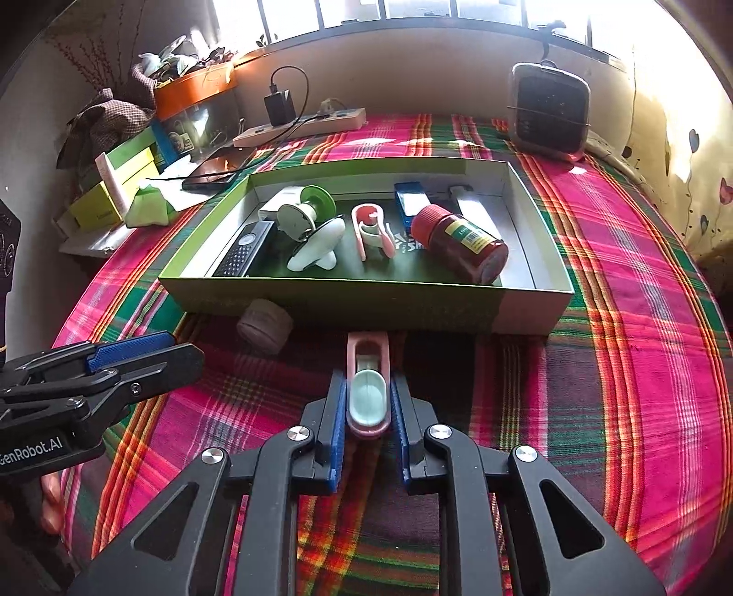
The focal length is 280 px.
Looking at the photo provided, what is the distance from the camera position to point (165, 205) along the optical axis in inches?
10.63

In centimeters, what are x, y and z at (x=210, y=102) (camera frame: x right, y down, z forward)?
(-35.9, -47.6, 45.1)

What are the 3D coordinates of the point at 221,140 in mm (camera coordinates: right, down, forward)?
(-357, -417, 545)

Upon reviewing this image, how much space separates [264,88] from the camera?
500 millimetres

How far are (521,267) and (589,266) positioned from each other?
0.06 meters

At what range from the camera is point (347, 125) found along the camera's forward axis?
0.40m

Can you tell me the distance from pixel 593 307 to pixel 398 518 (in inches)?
6.48

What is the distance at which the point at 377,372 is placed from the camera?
0.11 metres

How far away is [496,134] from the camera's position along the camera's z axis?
353 mm

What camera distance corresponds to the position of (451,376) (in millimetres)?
129

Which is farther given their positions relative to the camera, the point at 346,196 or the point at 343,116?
the point at 343,116

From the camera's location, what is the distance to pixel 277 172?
0.24 meters

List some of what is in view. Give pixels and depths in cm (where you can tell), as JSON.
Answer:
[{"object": "green box", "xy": [366, 298], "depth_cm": 13.1}, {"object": "pink clip", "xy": [367, 366], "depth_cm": 11.5}, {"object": "plaid cloth", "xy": [618, 321]}]

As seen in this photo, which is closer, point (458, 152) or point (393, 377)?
point (393, 377)

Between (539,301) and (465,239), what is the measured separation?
52 mm

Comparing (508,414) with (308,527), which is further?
(508,414)

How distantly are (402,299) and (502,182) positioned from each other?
0.17 m

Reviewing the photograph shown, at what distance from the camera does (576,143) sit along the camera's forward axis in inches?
9.72
